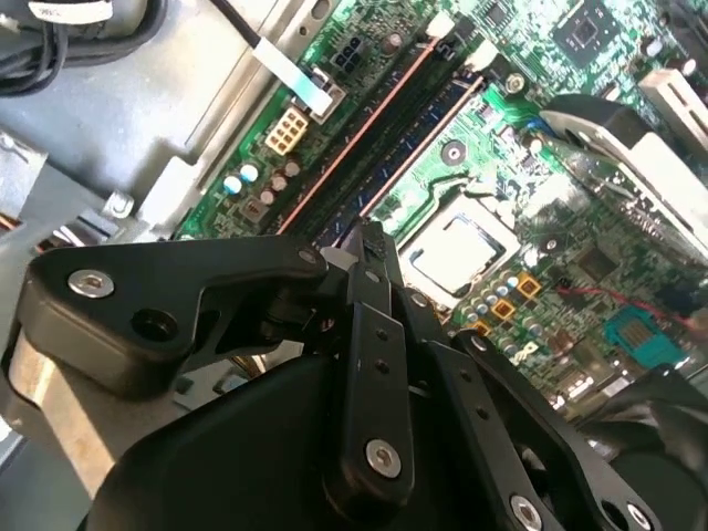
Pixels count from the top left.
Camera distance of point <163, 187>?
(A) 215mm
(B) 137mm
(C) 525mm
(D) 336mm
(A)
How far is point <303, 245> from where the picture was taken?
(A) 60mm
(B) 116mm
(B)
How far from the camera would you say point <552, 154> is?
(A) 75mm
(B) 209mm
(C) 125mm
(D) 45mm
(B)
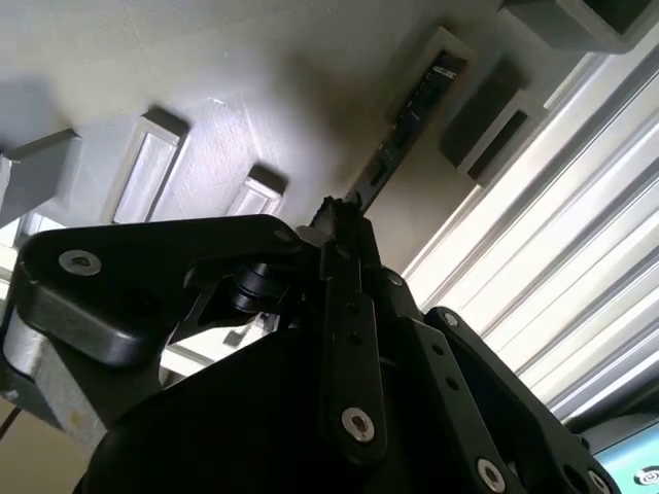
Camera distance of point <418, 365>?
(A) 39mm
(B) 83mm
(B)
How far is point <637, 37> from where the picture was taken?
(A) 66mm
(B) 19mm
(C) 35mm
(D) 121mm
(D)
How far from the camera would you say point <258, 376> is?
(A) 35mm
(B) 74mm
(B)
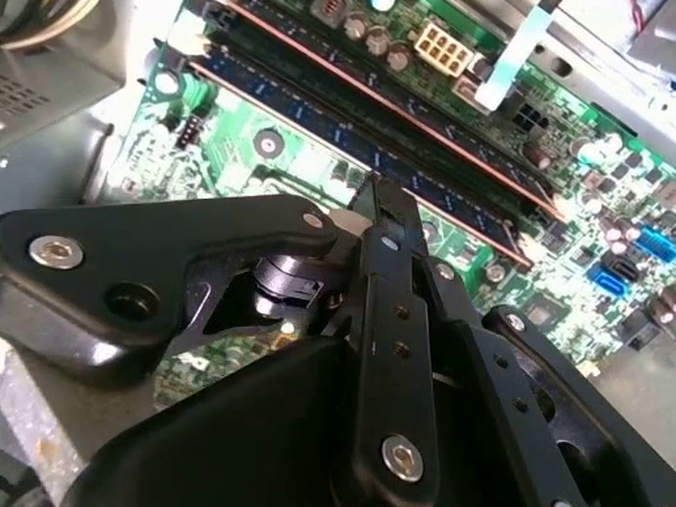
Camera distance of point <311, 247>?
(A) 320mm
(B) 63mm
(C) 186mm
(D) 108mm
(D)
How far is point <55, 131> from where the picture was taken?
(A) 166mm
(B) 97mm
(A)
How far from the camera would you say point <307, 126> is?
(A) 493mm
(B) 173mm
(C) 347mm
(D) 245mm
(B)
